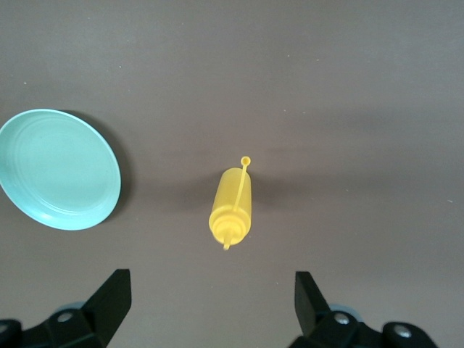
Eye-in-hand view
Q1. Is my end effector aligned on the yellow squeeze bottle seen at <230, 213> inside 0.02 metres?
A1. yes

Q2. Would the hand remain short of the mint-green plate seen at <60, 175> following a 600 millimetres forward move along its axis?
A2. no

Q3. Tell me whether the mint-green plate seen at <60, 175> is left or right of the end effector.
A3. left

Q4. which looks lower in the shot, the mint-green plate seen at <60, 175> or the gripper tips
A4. the gripper tips

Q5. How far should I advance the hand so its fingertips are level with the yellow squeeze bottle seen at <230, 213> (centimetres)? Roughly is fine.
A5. 15 centimetres

